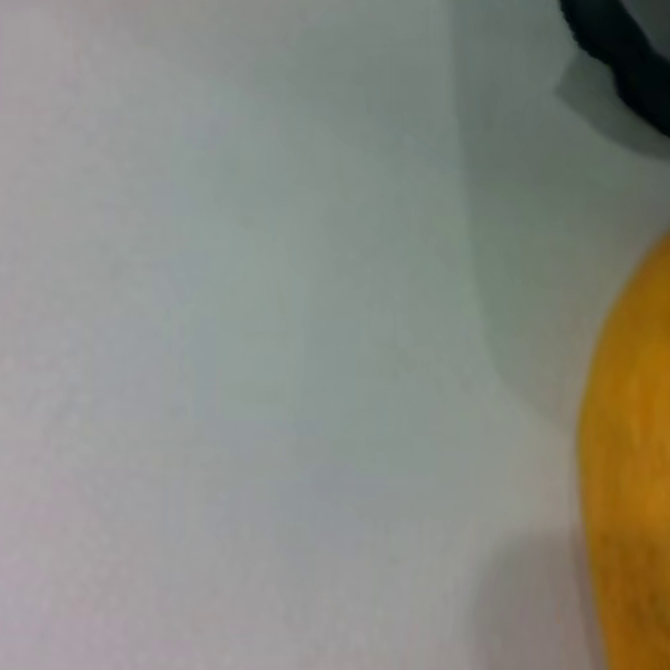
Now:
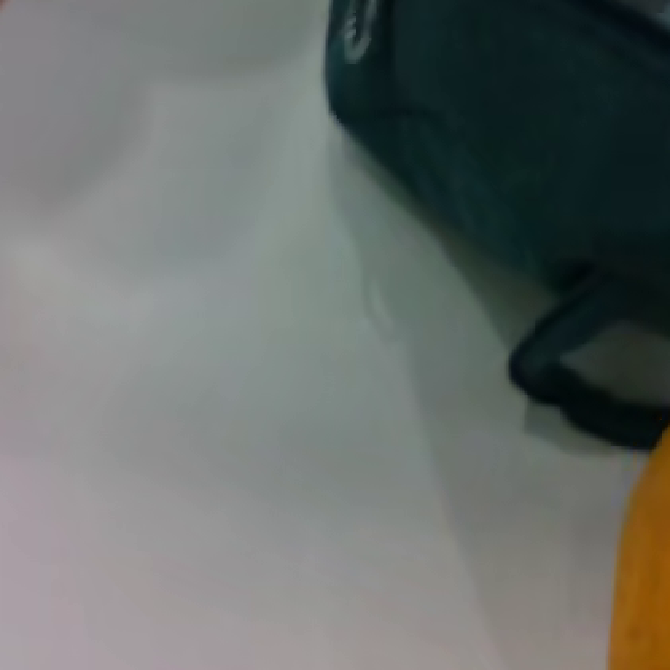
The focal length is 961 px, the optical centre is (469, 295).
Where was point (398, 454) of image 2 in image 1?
[403, 100]
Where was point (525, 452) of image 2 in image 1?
[551, 130]
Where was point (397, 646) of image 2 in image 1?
[369, 304]
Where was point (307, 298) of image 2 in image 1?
out of view
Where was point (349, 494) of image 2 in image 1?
[339, 131]
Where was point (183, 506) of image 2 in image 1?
[142, 102]
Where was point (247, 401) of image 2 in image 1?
[233, 1]
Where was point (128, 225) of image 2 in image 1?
out of view
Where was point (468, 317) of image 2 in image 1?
out of view
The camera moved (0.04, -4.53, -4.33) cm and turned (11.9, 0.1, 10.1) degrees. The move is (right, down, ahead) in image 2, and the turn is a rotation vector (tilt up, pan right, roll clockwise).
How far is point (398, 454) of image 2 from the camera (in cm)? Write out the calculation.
Match in image 1: (403, 100)
Lens distortion: small
Without the rotation = (403, 100) rotated by (-11.9, -0.1, -10.1) degrees = (387, 316)
Parallax in y = 316 − 454 = -138 px
Pixels from centre = 316 − 295 = 21 px
Depth = (focal length × move down − pixels from centre × move ahead) / parallax = (961 × (-4.53) − 21 × (-4.33)) / (-138) = (-4353.33 − (-90.93)) / (-138) = -4262.4 / (-138) = 30.9 cm
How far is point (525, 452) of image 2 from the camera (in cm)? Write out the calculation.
Match in image 1: (551, 130)
Lens distortion: small
Without the rotation = (551, 130) rotated by (-11.9, -0.1, -10.1) degrees = (536, 319)
Parallax in y = 319 − 452 = -133 px
Pixels from centre = 319 − 295 = 24 px
Depth = (focal length × move down − pixels from centre × move ahead) / parallax = (961 × (-4.53) − 24 × (-4.33)) / (-133) = (-4353.33 − (-103.92)) / (-133) = -4249.41 / (-133) = 32.0 cm
